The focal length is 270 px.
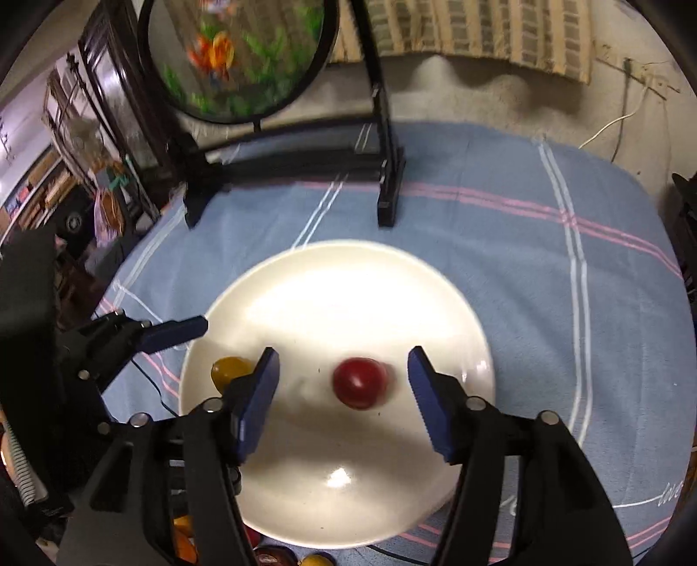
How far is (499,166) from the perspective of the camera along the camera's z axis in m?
0.290

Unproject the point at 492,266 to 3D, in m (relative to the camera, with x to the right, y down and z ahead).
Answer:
(0.139, -0.017, 0.224)

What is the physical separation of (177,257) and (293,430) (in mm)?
324

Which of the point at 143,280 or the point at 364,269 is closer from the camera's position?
the point at 364,269

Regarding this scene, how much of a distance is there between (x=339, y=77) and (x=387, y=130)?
0.743m

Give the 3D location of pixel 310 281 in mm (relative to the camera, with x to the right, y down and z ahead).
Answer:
(-33, -3, 253)

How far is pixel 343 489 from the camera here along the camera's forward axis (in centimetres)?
15.4

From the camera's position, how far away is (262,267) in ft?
0.837

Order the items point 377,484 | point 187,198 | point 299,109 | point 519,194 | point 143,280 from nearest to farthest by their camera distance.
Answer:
point 377,484, point 519,194, point 143,280, point 187,198, point 299,109

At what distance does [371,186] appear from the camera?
344 millimetres

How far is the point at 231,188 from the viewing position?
43.4 cm

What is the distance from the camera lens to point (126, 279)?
359 millimetres

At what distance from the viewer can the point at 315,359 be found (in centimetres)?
22.0

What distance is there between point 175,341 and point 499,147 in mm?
452

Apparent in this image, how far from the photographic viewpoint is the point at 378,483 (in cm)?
15.1

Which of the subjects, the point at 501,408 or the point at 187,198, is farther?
the point at 187,198

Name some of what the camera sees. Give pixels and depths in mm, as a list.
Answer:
- plate (340,279): 246 mm
- yellow fruit (229,370): 197 mm
- red fruit (360,382): 167 mm

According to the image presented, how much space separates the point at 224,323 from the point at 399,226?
8.35 inches
